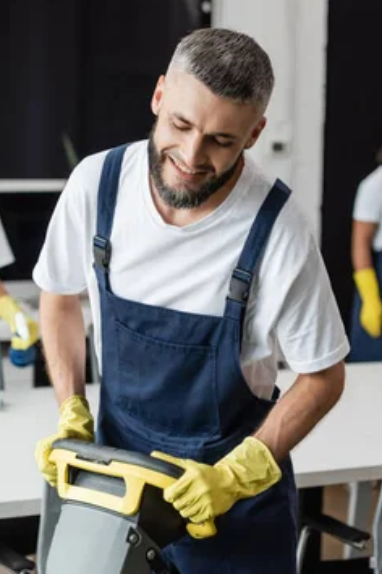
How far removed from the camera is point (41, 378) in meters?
4.95

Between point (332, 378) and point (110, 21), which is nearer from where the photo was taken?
point (332, 378)

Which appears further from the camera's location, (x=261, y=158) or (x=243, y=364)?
(x=261, y=158)

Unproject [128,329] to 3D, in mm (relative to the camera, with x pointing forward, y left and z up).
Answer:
(2112, 103, -71)

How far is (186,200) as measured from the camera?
6.61ft

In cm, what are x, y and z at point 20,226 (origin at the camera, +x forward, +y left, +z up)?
(564, 75, 27)

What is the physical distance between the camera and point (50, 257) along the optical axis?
222 centimetres

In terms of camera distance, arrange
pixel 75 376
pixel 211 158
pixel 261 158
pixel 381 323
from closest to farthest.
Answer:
pixel 211 158, pixel 75 376, pixel 381 323, pixel 261 158

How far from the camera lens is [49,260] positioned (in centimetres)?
222

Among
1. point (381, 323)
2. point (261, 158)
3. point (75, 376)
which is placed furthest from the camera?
point (261, 158)

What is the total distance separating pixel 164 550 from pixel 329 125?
4.63 m

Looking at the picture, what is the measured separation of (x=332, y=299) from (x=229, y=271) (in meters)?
0.17

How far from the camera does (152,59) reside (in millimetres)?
5986

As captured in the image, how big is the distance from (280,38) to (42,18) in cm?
118

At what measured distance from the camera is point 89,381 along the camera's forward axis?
4.27 m

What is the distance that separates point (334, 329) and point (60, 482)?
526mm

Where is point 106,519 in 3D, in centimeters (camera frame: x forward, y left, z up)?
(174, 12, -32)

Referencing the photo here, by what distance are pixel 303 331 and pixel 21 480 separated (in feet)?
2.84

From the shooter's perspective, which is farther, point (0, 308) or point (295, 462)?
point (0, 308)

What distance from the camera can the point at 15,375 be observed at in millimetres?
4864

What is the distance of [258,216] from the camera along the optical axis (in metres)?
2.03

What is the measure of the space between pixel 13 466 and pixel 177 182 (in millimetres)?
991

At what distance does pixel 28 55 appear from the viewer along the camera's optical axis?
18.7ft
